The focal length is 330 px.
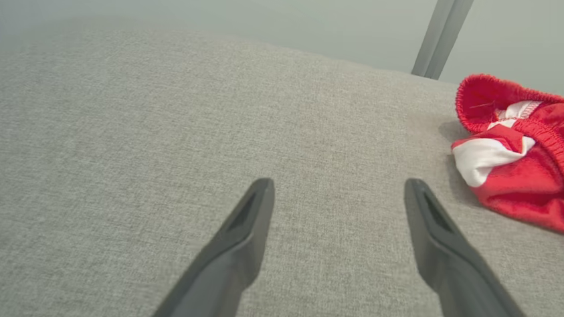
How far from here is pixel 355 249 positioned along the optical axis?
0.180 m

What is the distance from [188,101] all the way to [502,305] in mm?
259

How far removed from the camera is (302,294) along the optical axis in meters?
0.160

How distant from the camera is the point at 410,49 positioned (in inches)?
26.45

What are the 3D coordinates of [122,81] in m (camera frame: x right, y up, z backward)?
(-0.131, 0.063, -0.290)

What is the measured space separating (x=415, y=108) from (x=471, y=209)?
13.4cm

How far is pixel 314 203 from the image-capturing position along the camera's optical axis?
203 mm

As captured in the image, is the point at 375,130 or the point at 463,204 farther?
the point at 375,130

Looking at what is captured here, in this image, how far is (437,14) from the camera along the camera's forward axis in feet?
2.046

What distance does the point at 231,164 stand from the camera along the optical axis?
22.3 centimetres

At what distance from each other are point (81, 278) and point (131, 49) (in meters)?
0.256

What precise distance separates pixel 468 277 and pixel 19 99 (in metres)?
0.311

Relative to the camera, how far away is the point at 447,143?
0.266m

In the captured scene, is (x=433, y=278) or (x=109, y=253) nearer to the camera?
(x=433, y=278)

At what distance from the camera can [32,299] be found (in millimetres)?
153

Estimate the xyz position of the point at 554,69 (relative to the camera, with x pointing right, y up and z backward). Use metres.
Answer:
(0.597, 0.200, -0.639)

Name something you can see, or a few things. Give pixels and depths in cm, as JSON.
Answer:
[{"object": "metal post", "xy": [453, 8], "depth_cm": 61.5}]
